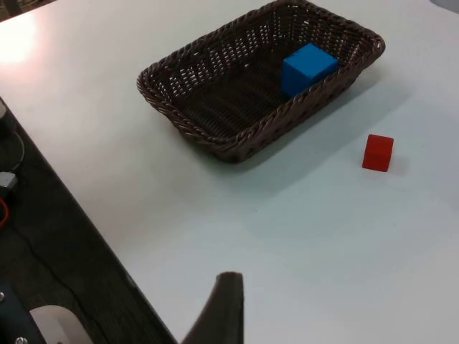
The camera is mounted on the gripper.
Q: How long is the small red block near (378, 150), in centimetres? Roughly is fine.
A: roughly 4cm
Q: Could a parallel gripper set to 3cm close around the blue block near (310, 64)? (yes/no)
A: no
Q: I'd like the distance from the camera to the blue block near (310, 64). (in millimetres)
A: roughly 552mm
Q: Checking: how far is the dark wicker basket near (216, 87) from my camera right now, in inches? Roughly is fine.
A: roughly 25in
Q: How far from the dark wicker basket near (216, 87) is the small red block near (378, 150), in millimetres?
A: roughly 248mm
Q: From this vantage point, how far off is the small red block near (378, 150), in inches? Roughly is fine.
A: roughly 20in
